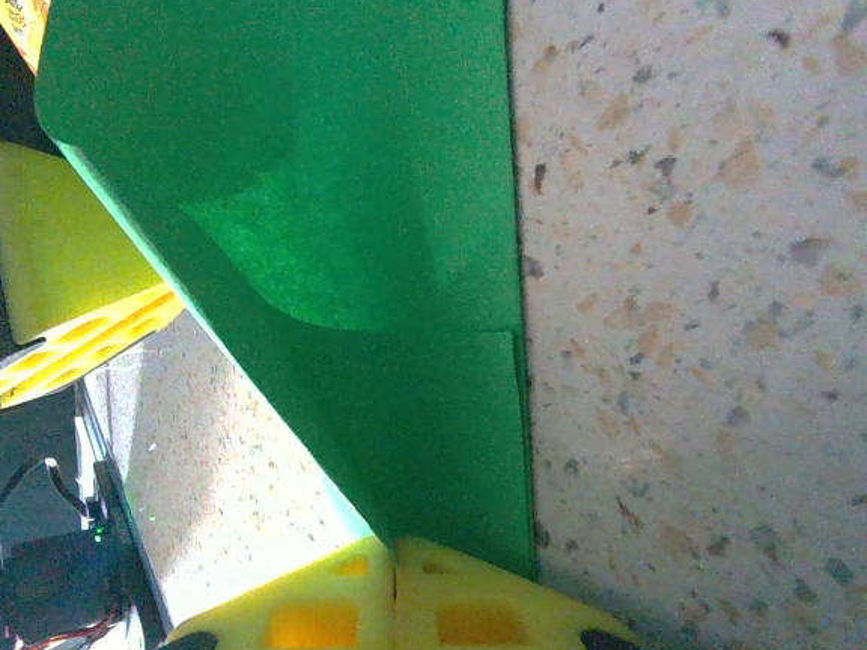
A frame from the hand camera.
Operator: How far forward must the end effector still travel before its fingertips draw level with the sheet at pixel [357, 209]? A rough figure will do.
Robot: That'd be 3 cm.
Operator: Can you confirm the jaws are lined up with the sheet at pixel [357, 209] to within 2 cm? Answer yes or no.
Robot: no
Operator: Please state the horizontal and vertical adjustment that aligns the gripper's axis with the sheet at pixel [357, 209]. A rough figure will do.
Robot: Move 1 cm left and 5 cm up.
